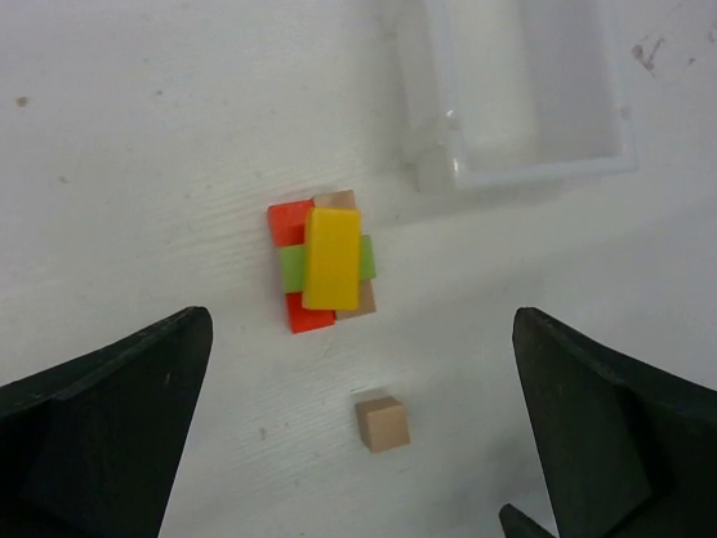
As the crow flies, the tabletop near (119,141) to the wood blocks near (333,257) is 14.5 cm.
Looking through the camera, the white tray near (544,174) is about 28.4 cm away.
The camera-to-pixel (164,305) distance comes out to 30.2 cm.
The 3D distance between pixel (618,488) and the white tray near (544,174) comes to 23.1 cm.
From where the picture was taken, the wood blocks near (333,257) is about 27.9 cm away.
